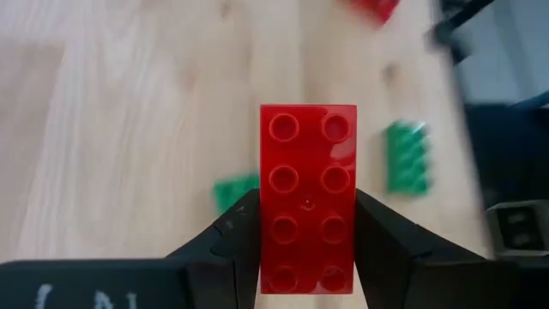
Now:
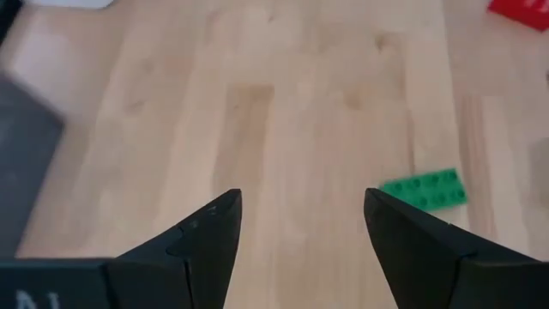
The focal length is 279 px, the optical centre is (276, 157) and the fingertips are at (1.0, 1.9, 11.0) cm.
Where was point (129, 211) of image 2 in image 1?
out of view
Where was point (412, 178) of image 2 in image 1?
[249, 177]
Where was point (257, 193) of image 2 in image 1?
[24, 203]
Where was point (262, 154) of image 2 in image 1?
[37, 141]
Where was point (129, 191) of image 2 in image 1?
out of view
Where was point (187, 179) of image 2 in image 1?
out of view
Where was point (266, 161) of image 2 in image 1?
[44, 154]
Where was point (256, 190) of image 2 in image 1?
[25, 199]
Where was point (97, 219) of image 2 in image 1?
out of view
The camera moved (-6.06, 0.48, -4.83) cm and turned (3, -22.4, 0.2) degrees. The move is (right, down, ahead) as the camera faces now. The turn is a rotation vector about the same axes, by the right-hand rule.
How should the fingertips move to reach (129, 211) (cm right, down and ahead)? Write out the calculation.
Same point in image 1: out of view, so can't triangulate
Depth by eye ≈ 26.1 cm
Right of the camera ≈ -13.9 cm
Down from the camera ≈ 5.1 cm
From the fingertips = (right, down, depth) - fingertips = (-13.9, 5.1, 26.1) - (1.0, 1.9, 11.0) = (-14.9, 3.2, 15.1) cm
Would closing now pinch that exact spot? no
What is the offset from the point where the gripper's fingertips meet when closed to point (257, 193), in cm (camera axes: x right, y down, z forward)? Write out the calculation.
Same point in image 1: (24, 203)
Lens distortion: small
Corrected for the turn = (24, 203) rotated by (-3, 22.4, -0.2) degrees = (175, 207)
Shift in x = 175 - 257 = -82 px
Pixels from centre = 175 - 276 = -101 px
Depth = (focal length × move right - pixels from centre × move ahead) / shift = (279 × (-6.06) - (-101) × (-4.83)) / (-82) = (-1690.74 - 487.83) / (-82) = -2178.57 / (-82) = 26.6 cm
Right of the camera = (x - centre x) × depth / focal length = (257 - 276) × 26.6 / 279 = -1.8 cm
Down from the camera = (y - centre y) × depth / focal length = (193 - 157) × 26.6 / 279 = 3.4 cm
From the fingertips = (right, down, depth) - fingertips = (-1.8, 3.4, 26.6) - (1.0, 1.9, 11.0) = (-2.8, 1.5, 15.6) cm
Would closing now pinch that exact spot? no
